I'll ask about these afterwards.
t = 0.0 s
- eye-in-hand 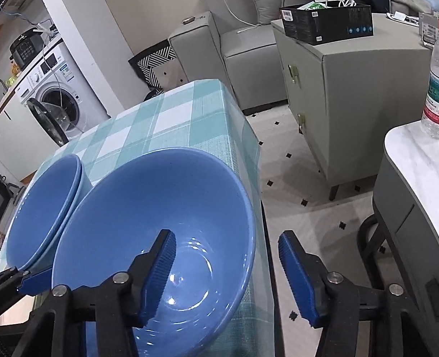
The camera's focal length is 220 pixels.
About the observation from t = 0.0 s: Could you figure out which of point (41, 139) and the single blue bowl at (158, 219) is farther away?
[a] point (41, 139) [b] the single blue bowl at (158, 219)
[a] point (41, 139)
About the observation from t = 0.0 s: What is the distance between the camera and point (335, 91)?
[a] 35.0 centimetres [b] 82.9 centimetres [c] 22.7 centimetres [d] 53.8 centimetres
[a] 35.0 centimetres
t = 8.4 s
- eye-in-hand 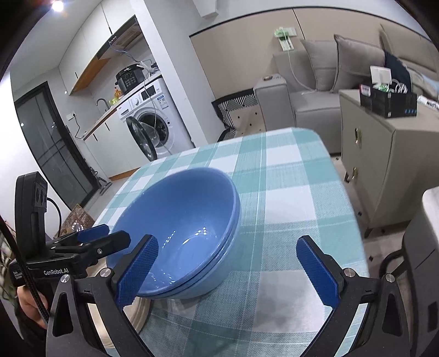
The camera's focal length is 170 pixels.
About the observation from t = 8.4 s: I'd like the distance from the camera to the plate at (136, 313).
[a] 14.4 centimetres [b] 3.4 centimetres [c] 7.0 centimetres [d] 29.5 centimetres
[a] 14.4 centimetres
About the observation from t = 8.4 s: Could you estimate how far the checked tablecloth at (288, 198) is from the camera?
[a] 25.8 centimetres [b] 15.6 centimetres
[a] 25.8 centimetres
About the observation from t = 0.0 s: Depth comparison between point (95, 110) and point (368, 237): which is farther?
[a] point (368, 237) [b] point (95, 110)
[b] point (95, 110)
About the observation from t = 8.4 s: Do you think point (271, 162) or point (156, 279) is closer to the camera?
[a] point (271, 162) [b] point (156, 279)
[b] point (156, 279)
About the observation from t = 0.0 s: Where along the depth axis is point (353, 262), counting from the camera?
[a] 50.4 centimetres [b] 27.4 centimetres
[a] 50.4 centimetres
